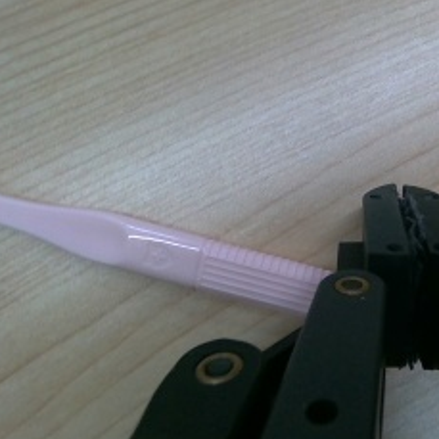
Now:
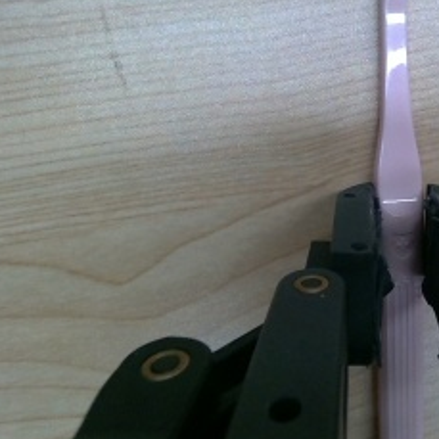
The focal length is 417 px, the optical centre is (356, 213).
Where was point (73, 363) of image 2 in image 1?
out of view
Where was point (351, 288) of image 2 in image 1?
on the gripper
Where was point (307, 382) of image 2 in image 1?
on the gripper
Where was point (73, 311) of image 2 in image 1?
out of view
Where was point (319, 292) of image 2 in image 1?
on the gripper
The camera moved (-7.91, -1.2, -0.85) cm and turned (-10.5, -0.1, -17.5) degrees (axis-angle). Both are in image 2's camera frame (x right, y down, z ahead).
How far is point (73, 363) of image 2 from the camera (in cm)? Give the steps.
Match in image 1: out of view, so can't triangulate
Depth by eye ≈ 10.5 cm
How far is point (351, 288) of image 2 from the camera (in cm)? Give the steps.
Match in image 1: it moves with the camera, so can't triangulate
Depth by eye ≈ 7.3 cm
